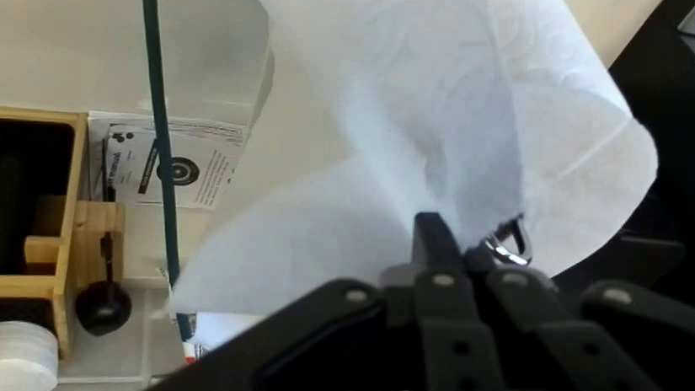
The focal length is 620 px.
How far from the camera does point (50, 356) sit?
1.590 feet

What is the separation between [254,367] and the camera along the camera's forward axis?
9.8 centimetres

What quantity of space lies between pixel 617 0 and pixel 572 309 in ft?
1.787

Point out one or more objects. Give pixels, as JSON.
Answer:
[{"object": "paper towel", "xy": [291, 238]}]

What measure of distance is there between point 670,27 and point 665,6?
0.068 ft

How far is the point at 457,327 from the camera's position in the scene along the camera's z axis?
10.4 cm

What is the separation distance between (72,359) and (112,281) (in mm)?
90

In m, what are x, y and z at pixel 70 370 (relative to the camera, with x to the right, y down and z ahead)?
(-0.255, 0.161, 0.562)

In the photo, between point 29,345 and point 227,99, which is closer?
point 29,345

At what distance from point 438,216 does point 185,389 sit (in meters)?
0.089

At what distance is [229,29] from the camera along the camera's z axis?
531 mm

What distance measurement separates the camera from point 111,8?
0.496m

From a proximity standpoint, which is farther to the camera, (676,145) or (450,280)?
(676,145)

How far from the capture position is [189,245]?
2.416ft

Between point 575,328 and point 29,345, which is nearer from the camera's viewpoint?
point 575,328

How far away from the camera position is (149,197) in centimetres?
67.5

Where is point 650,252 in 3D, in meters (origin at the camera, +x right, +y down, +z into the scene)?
(0.276, 0.052, 0.573)

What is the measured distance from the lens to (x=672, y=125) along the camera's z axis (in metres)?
0.584
